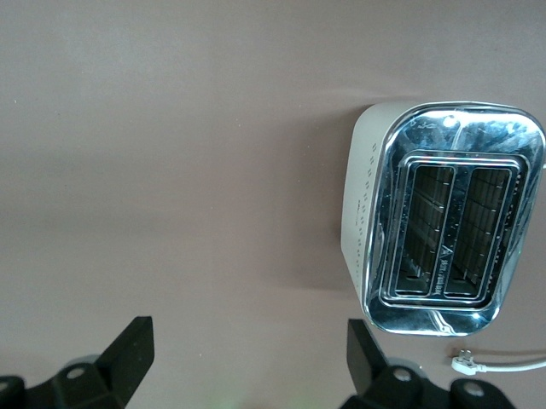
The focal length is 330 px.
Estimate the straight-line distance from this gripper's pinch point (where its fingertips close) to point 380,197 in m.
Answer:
0.20

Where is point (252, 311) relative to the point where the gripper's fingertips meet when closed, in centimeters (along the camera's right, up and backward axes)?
(-2.8, -12.2, -40.3)

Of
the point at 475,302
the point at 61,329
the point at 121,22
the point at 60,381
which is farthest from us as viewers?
the point at 61,329

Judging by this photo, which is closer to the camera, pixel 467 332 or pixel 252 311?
pixel 467 332

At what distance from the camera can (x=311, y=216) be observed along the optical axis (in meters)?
0.51

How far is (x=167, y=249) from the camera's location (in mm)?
535

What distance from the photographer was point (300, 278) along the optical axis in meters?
0.55

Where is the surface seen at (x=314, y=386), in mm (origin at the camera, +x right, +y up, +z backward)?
(73, -339, -615)

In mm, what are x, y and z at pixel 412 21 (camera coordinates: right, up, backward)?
(179, 241, -427)

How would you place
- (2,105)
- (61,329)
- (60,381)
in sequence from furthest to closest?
1. (61,329)
2. (2,105)
3. (60,381)

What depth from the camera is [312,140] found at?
1.563ft

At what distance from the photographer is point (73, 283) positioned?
55.9cm

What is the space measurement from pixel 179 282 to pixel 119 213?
0.15 metres

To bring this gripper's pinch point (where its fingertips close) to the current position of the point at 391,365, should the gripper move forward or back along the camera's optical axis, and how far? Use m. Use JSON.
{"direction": "back", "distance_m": 0.050}

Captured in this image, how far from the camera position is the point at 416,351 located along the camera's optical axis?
0.58 metres

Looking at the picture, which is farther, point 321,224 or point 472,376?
point 472,376

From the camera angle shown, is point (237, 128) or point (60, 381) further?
point (237, 128)

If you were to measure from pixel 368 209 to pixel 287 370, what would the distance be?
1.334ft

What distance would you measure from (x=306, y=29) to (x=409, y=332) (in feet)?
1.30

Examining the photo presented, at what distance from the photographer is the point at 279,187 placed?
19.63 inches

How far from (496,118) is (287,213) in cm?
29.8

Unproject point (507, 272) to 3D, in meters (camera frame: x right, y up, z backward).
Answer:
(0.240, -0.069, -0.338)

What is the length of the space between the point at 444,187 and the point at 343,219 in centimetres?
17.7

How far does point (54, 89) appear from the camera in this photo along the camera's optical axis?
46.5 centimetres

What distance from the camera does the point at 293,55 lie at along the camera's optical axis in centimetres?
44.3

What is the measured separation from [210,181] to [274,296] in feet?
0.73

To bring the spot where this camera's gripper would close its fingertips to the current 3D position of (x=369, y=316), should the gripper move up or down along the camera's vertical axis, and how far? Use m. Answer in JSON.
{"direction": "down", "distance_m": 0.062}
